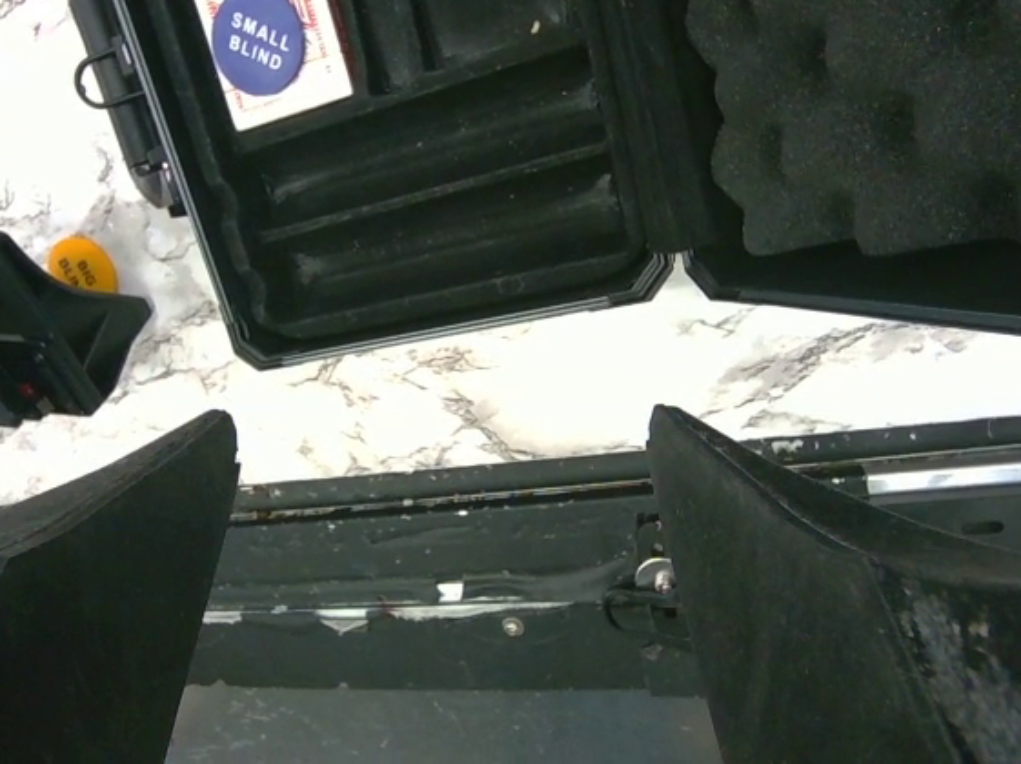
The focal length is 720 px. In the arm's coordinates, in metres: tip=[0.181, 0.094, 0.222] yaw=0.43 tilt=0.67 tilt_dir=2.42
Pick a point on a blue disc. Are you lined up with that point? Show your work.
Blue disc: at (259, 44)
Where the gripper would land if it went straight down: (581, 273)
Gap right in the image ≈ -0.151 m
Gap up in the image ≈ 0.101 m
Image right, in the arm's axes = (cos(yaw), sin(yaw)) = (cos(0.43), sin(0.43)) = (0.909, 0.417)
Image up, in the arm's axes = (-sin(yaw), cos(yaw)) = (-0.417, 0.909)
Move = gap right · image right + gap up · image up = -0.151 · (0.909, 0.417) + 0.101 · (-0.417, 0.909) = (-0.179, 0.029) m
Goal = tip + move = (0.181, 0.094) + (-0.179, 0.029) = (0.002, 0.123) m
Length of the move = √((-0.179)² + 0.029²) = 0.181 m
Lined up (within 0.02 m)? 0.181 ≥ 0.02, so no
